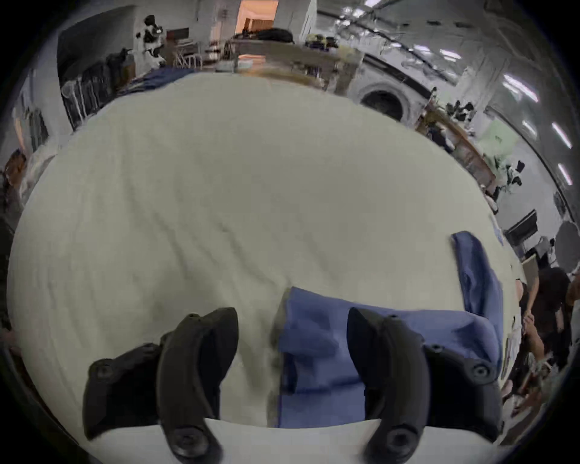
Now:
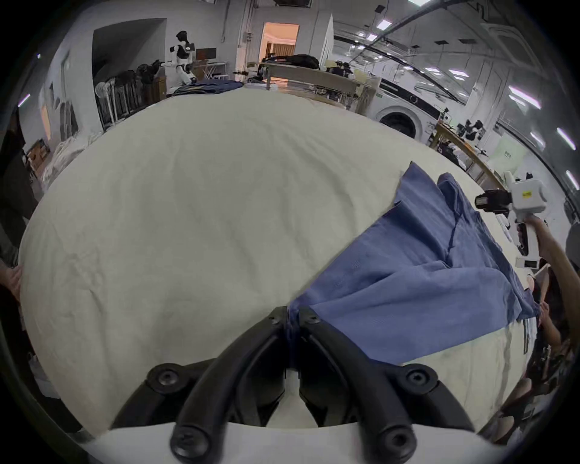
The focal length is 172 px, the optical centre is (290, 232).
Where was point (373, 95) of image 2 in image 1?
[354, 70]
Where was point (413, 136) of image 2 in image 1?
[399, 116]
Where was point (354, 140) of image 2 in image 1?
[314, 145]
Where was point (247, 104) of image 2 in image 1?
[180, 103]
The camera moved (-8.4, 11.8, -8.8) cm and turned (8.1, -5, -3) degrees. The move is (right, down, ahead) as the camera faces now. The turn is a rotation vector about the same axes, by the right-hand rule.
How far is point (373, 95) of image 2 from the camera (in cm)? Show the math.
Match in image 1: (354, 70)
Lens distortion: too large to triangulate
Depth: about 91.0 cm
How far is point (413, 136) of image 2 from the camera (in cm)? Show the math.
Match in image 1: (399, 116)
Lens distortion: too large to triangulate
Depth: about 104.7 cm
